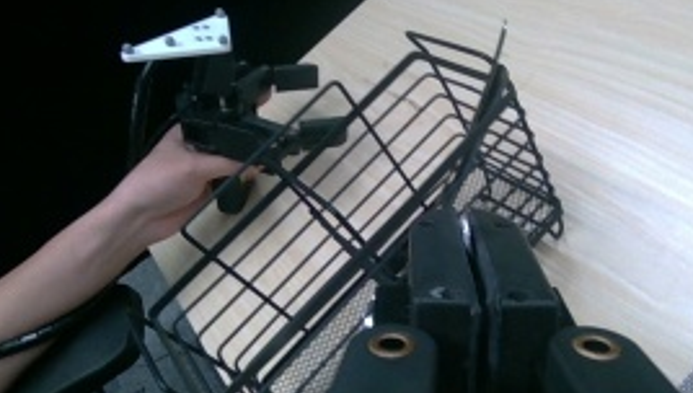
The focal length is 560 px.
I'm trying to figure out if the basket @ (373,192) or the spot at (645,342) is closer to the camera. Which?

The spot at (645,342) is in front.

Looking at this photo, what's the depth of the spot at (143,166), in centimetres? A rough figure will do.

Somewhere near 46 cm.

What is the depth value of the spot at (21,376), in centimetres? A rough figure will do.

About 46 cm from the camera.

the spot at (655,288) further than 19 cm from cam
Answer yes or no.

yes

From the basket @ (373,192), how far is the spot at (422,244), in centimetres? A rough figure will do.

approx 36 cm

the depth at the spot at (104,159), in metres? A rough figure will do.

Somewhere near 1.12 m.

